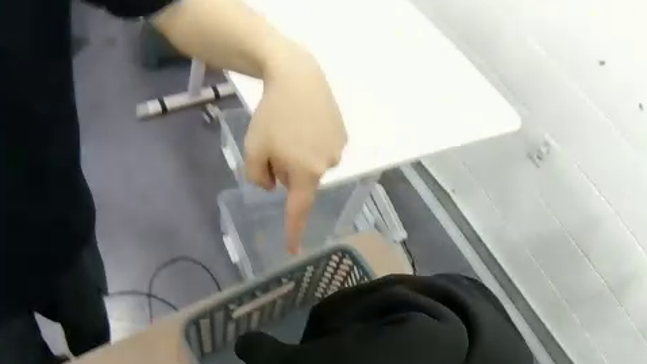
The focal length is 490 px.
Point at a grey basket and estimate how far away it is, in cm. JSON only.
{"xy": [270, 305], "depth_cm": 55.4}
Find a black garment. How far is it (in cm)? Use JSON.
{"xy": [10, 348], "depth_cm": 61.3}
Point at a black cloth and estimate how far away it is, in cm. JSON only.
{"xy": [27, 200], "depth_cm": 44.3}
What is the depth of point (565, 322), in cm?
177.0
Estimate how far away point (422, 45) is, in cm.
109.3
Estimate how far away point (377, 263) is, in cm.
70.8
